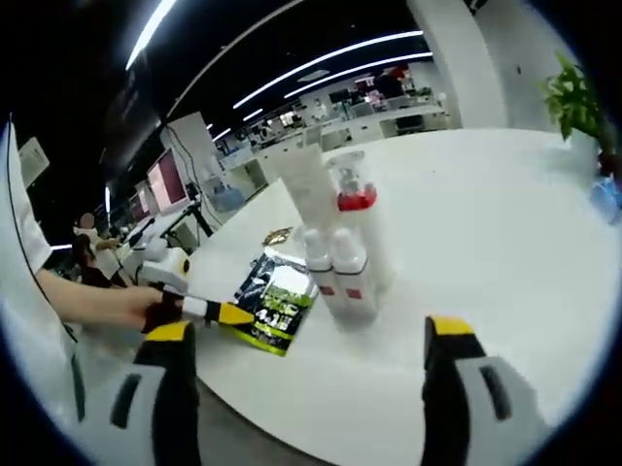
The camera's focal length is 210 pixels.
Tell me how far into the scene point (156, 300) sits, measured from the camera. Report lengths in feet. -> ~0.7 feet
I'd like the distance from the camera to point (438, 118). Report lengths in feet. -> ~7.5 feet
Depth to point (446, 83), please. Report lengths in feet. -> ~5.2 feet
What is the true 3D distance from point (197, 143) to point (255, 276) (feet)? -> ~15.6 feet
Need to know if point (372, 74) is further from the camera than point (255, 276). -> Yep
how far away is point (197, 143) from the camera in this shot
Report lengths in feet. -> ~12.5 feet
